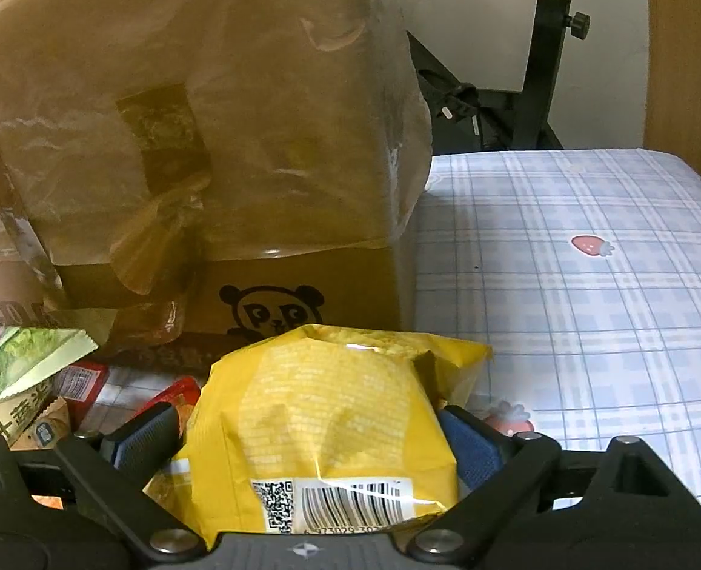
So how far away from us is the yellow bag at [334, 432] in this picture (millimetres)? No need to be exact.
Its depth is about 101 mm.
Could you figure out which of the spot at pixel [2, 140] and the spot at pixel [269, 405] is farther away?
That's the spot at pixel [2, 140].
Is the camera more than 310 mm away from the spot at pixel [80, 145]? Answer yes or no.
No
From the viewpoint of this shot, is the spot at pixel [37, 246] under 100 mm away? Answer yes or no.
No
